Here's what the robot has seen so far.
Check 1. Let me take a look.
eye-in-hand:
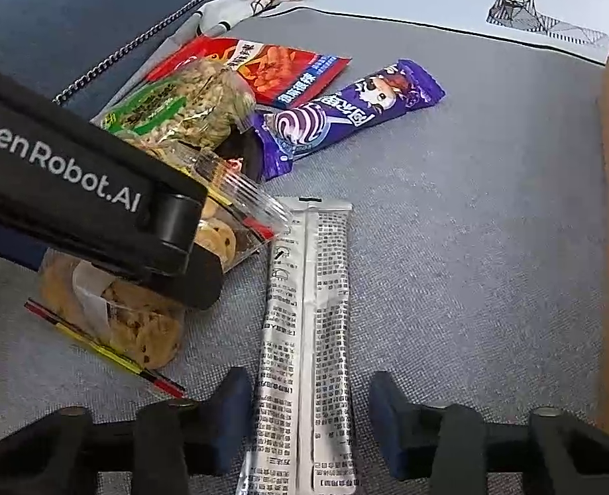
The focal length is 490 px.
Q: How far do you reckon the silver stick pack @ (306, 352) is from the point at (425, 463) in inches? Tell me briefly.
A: I'd say 2.8 inches.
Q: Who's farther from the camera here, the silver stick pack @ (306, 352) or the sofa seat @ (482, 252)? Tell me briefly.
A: Looks like the sofa seat.
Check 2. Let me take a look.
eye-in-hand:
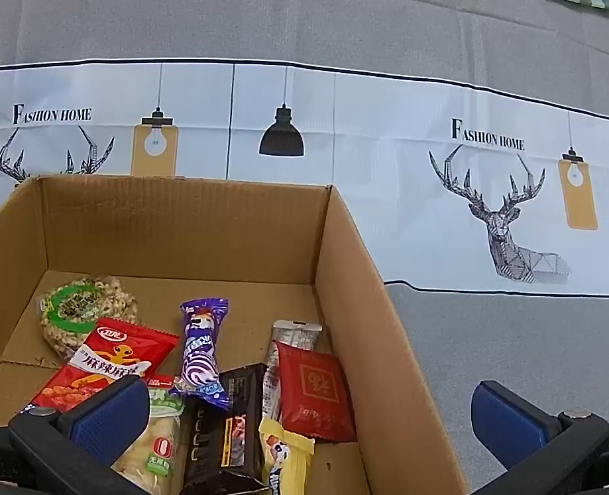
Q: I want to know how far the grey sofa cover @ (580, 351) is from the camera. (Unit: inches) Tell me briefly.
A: Roughly 18.2 inches from the viewpoint.
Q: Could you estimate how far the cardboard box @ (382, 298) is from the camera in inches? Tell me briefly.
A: 11.4 inches or so.
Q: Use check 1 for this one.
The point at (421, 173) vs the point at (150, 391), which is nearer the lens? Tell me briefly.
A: Pretty sure it's the point at (150, 391).
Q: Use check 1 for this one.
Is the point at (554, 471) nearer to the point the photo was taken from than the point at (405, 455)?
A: yes
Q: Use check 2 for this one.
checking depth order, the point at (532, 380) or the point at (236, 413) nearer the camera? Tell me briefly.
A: The point at (236, 413) is the nearer one.
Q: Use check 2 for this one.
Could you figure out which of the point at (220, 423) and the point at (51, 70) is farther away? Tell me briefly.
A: Looks like the point at (51, 70).
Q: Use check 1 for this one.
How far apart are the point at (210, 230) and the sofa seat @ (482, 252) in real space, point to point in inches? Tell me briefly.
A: I'd say 4.5 inches.
